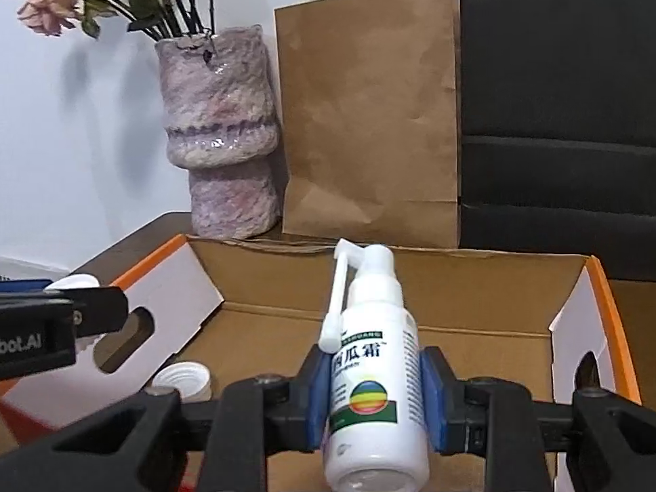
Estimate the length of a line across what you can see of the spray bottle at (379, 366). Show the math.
Actual size ≈ 2.3 cm
Edges: (331, 370), (418, 364)
Size in pixels = √((418 - 331)² + (370 - 364)²) = 87 px
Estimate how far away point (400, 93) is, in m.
0.48
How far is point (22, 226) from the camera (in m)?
0.88
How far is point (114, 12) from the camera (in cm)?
46.6
